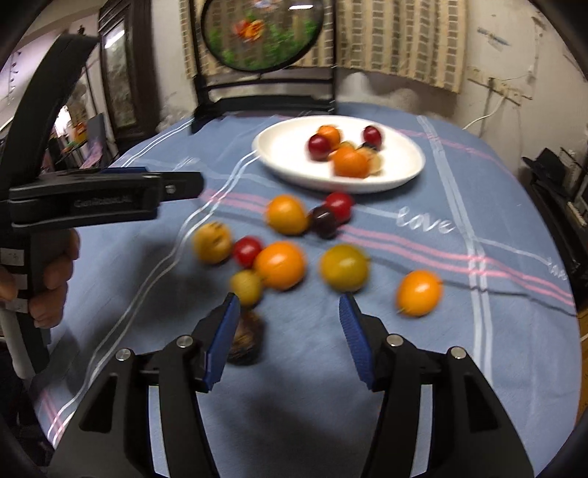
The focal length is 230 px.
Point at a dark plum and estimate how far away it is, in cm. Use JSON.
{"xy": [323, 221], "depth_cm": 20.8}
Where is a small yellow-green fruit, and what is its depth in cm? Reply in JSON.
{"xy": [246, 287], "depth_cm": 16.4}
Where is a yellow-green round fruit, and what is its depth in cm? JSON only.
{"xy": [344, 267], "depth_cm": 16.0}
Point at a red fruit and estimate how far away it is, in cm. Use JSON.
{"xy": [338, 207], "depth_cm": 22.0}
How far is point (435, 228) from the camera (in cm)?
21.0
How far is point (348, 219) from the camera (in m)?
0.229
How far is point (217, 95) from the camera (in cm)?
111.4
